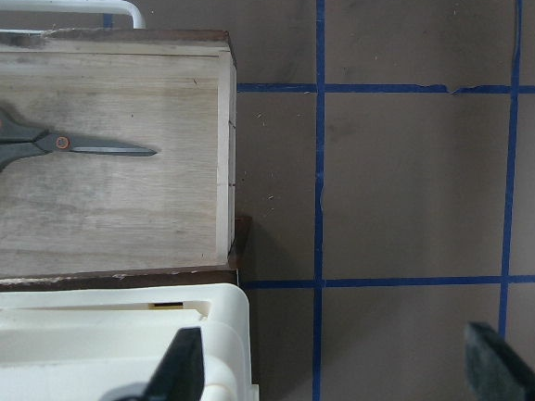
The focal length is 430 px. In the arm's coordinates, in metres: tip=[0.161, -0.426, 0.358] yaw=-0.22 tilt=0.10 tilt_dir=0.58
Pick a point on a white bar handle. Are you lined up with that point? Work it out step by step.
White bar handle: pixel (9, 3)
Where the gripper would land: (290, 218)
Error right in the image: about -0.234 m
Error up in the image: about 0.205 m
Image right, in the arm's axes = (cos(yaw), sin(yaw)) = (cos(-0.22), sin(-0.22)) = (0.976, -0.218)
Image up, in the arm's axes = (-sin(yaw), cos(yaw)) = (0.218, 0.976)
Move = error right * image right + error up * image up = -0.234 * (0.976, -0.218) + 0.205 * (0.218, 0.976) = (-0.184, 0.251) m
New position = tip + move = (0.161, -0.426) + (-0.184, 0.251) = (-0.023, -0.175) m
Length of the move = sqrt((-0.184)^2 + 0.251^2) = 0.311 m
Lined up (within 0.02 m)? 0.311 >= 0.02, so no
